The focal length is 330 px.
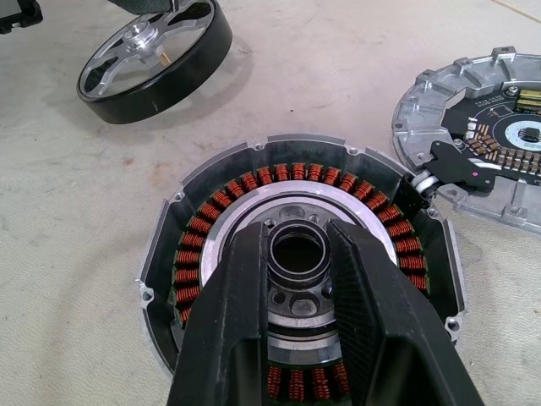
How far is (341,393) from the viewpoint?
8.0 cm

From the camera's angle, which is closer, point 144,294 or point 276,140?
point 144,294

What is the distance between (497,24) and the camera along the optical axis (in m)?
0.184

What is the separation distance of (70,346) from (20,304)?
2.6cm

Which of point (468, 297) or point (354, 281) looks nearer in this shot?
point (354, 281)

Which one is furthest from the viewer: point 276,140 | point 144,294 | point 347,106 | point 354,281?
point 347,106

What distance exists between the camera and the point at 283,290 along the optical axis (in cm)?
9.2

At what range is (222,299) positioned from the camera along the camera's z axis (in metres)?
0.060

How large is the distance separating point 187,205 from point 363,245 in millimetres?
62

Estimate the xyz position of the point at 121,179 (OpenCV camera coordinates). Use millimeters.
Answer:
(-63, -10, 143)

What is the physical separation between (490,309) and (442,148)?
0.054 m

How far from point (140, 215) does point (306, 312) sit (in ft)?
0.257

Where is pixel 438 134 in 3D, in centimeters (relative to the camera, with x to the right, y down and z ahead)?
(6.0, -2.4, 11.6)

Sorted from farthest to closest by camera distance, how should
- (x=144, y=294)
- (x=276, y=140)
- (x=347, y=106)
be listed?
(x=347, y=106)
(x=276, y=140)
(x=144, y=294)

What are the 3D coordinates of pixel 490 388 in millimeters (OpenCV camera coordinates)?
(64, 53, 94)

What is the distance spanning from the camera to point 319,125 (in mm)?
155

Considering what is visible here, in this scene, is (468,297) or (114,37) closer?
(468,297)

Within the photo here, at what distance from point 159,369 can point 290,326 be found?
47 millimetres

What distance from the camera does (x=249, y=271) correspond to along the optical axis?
6.6cm

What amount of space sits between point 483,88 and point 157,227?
12.9 cm

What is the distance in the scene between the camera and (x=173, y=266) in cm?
10.4

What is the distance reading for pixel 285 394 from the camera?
0.081 metres

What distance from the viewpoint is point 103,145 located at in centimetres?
15.6
